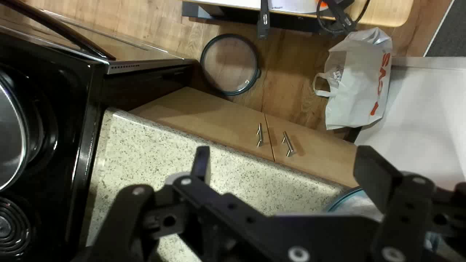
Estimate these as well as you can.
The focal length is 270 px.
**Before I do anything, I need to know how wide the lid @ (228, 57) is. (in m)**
0.28 m

